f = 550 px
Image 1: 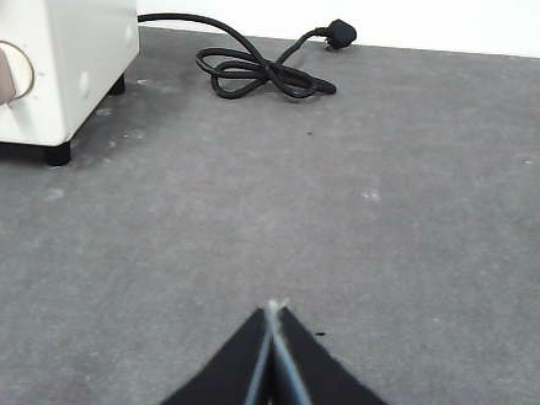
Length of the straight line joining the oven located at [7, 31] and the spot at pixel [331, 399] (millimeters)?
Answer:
334 mm
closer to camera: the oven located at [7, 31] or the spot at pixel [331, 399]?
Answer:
The spot at pixel [331, 399]
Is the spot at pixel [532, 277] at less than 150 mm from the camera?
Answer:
No
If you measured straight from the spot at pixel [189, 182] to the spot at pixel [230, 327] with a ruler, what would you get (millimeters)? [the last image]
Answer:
151 mm
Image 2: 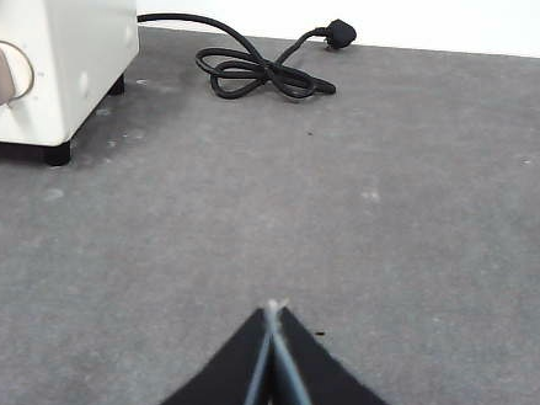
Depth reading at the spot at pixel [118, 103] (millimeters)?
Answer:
522 mm
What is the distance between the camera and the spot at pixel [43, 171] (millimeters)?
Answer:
408 mm
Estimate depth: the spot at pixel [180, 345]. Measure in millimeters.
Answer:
279 mm
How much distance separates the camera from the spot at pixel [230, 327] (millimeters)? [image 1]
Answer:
291 mm
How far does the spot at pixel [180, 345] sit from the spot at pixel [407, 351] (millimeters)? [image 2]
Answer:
117 mm
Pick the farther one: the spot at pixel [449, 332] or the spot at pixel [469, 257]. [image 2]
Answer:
The spot at pixel [469, 257]
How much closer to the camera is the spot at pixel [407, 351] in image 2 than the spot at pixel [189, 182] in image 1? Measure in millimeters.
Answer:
125 mm
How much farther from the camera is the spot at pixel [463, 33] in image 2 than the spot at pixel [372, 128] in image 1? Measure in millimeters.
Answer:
204 mm
